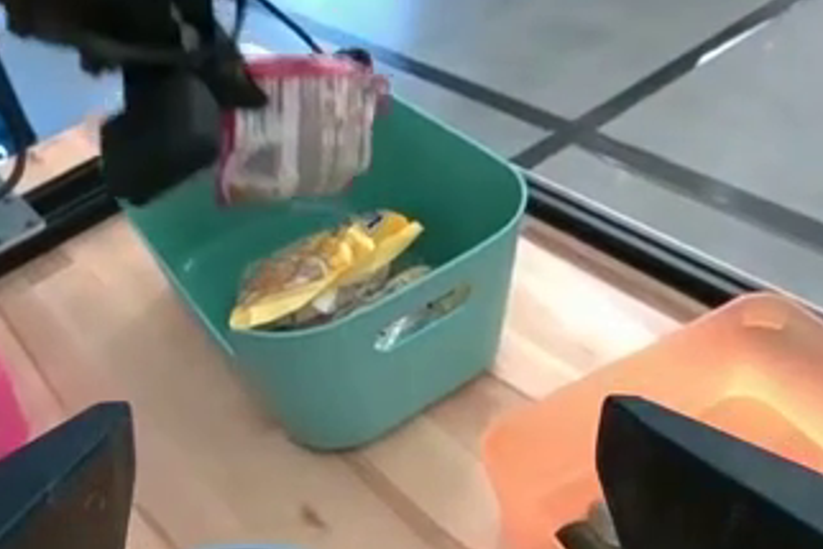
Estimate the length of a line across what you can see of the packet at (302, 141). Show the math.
Physical size ≈ 7.9 cm
Edge pixels: (302, 54), (302, 195)
Size in the image = 195 - 54 = 141 px
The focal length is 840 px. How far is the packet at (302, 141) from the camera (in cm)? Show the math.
Distance = focal length · physical size / size in the image = 840 · 7.9 / 141 = 47.1 cm
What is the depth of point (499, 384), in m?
0.508
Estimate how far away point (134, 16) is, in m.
0.364
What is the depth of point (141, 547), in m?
0.469
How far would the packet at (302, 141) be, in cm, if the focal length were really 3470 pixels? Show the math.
Distance = focal length · physical size / size in the image = 3470 · 7.9 / 141 = 194.4 cm
